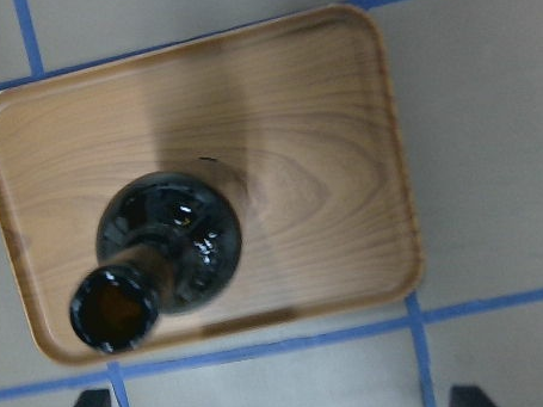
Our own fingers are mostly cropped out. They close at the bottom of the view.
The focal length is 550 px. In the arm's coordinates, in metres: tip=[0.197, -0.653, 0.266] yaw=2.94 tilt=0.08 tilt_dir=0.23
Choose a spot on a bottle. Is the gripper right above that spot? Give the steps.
Bottle: pixel (167, 246)
Where the gripper would land: (273, 229)
Offset right in the image ≈ -0.044 m
Offset up in the image ≈ 0.030 m, after correcting for the viewing angle (in raw pixels, the point is below the landing spot)
Image right, in the arm's axes = (cos(yaw), sin(yaw)) = (cos(2.94), sin(2.94)) = (-0.980, 0.200)
Image up, in the arm's axes = (-sin(yaw), cos(yaw)) = (-0.200, -0.980)
Move = offset right × image right + offset up × image up = -0.044 × (-0.980, 0.200) + 0.030 × (-0.200, -0.980) = (0.037, -0.038) m
Target = tip + move = (0.197, -0.653) + (0.037, -0.038) = (0.234, -0.691) m
Distance to move = √(0.037² + (-0.038)²) = 0.053 m
Lined up (within 0.02 m)? 0.053 ≥ 0.02, so no
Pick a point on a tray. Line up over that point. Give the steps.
Tray: pixel (284, 98)
Where the gripper would land: (273, 229)
Offset right in the image ≈ 0.009 m
Offset up in the image ≈ 0.098 m
Image right, in the arm's axes = (cos(yaw), sin(yaw)) = (cos(2.94), sin(2.94)) = (-0.980, 0.200)
Image up, in the arm's axes = (-sin(yaw), cos(yaw)) = (-0.200, -0.980)
Move = offset right × image right + offset up × image up = 0.009 × (-0.980, 0.200) + 0.098 × (-0.200, -0.980) = (-0.028, -0.094) m
Target = tip + move = (0.197, -0.653) + (-0.028, -0.094) = (0.169, -0.747) m
Distance to move = √((-0.028)² + (-0.094)²) = 0.098 m
Lined up before moving (within 0.02 m)? 0.098 ≥ 0.02, so no
